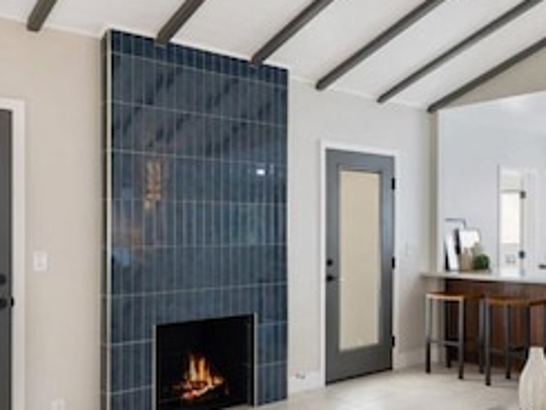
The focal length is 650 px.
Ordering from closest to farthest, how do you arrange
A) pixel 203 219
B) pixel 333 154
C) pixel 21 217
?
pixel 21 217 → pixel 203 219 → pixel 333 154

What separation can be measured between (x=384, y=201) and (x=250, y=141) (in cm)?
172

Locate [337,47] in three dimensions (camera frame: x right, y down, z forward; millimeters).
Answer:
(523, -1237, 5159)

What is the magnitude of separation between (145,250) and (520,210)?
5.24 metres

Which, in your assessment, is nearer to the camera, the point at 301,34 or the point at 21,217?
the point at 21,217

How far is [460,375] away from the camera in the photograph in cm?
587

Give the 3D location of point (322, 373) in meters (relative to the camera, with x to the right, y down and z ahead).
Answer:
(0.44, 1.49, 5.66)

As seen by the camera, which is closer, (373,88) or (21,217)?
(21,217)

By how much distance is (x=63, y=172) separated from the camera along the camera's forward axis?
4.24 meters

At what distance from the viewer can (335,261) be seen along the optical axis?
5.80m

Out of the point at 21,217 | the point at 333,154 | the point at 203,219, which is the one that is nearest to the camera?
the point at 21,217

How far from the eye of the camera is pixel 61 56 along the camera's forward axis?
4266 millimetres

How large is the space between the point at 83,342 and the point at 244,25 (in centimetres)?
244

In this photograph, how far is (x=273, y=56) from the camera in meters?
5.12

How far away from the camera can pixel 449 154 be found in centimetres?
679

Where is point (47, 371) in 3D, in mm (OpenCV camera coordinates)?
(-1417, 1058, 4131)

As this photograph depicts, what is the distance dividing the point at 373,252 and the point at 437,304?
3.28 ft

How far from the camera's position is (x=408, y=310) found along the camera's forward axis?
645 cm

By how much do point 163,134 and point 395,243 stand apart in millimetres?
2764

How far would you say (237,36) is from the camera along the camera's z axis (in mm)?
4778

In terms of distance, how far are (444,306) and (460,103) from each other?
6.79 feet

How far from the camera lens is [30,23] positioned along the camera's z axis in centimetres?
409

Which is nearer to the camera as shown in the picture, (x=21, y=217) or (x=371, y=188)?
(x=21, y=217)
